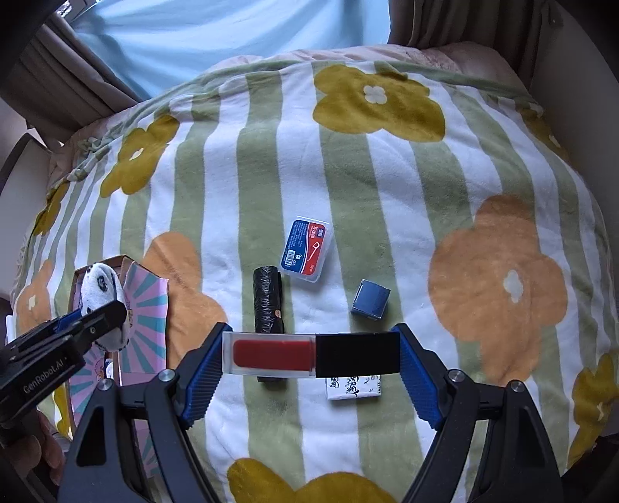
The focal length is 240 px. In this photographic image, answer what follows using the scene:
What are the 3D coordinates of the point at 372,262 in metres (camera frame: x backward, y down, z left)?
(-0.305, -0.003, -0.083)

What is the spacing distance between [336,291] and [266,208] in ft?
0.527

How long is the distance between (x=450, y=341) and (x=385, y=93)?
17.14 inches

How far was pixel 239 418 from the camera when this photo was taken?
260 mm

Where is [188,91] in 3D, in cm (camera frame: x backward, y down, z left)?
(-43.6, -45.4, 31.7)

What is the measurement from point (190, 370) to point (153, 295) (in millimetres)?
293

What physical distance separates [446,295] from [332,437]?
0.236m

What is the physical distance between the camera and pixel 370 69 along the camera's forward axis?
379 mm

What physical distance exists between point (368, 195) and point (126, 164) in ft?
1.845

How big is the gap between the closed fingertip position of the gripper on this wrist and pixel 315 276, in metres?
0.166

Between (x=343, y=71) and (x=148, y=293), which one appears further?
(x=343, y=71)

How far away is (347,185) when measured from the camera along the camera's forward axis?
32.4cm

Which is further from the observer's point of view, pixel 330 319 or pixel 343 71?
pixel 343 71

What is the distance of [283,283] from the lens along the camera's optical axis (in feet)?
1.035

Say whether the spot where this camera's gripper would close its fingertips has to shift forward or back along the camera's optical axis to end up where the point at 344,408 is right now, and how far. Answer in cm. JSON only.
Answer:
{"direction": "forward", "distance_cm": 12.2}

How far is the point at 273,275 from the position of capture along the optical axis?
0.303 metres

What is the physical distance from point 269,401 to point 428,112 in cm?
52.8

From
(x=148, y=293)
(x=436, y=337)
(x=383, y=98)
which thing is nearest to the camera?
(x=436, y=337)

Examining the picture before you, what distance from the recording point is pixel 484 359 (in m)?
0.229

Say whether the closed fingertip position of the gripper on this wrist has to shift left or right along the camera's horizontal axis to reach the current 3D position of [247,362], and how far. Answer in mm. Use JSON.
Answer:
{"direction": "left", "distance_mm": 28}

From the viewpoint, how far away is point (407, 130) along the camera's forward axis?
1.080 feet

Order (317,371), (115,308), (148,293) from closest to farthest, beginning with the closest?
(317,371) → (115,308) → (148,293)

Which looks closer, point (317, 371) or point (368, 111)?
point (317, 371)

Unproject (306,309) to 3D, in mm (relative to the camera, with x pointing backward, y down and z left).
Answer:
(-301, 58, 4)

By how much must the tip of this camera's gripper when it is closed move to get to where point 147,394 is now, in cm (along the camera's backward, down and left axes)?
(7.3, 0.7, 5.5)

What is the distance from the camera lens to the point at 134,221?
369mm

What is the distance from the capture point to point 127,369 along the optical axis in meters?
0.208
